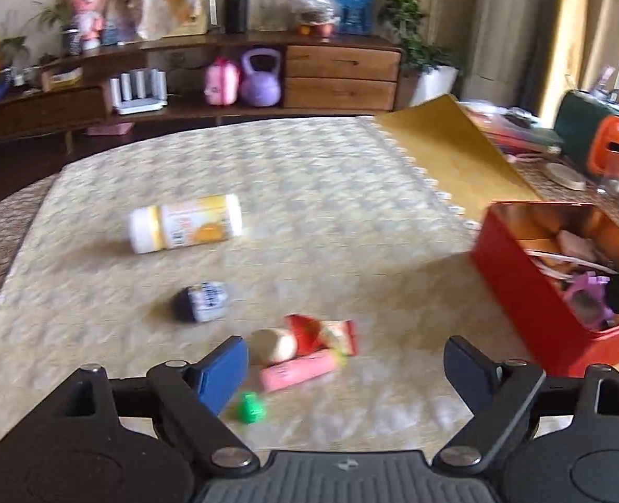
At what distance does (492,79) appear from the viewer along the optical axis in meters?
1.580

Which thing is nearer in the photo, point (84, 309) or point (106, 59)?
point (84, 309)

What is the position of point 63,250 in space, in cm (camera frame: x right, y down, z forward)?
(-27.2, 0.0, 36.8)

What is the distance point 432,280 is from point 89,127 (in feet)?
6.518

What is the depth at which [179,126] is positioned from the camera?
173.0 centimetres

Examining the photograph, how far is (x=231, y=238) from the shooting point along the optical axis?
38.3 cm

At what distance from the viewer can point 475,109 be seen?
661 millimetres

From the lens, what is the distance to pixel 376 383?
0.879ft

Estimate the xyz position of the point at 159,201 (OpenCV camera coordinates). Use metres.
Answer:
(-0.182, -0.059, 0.446)

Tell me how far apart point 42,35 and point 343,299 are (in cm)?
218.0

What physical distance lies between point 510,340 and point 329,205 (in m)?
0.252

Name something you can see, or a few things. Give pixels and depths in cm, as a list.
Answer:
- purple toy [587, 300]: 27.7 cm
- wooden sideboard [341, 74]: 158.2 cm
- pink bar [298, 370]: 25.9 cm
- small dark pouch [202, 300]: 30.6 cm
- red tin box [522, 287]: 29.7 cm

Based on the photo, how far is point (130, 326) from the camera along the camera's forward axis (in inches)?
11.77

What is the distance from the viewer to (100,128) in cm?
172.5

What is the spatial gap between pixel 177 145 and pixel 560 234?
0.553 meters

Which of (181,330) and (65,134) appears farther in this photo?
(65,134)

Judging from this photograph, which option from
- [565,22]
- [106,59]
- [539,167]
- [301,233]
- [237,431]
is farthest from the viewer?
[106,59]

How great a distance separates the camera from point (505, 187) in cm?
52.0
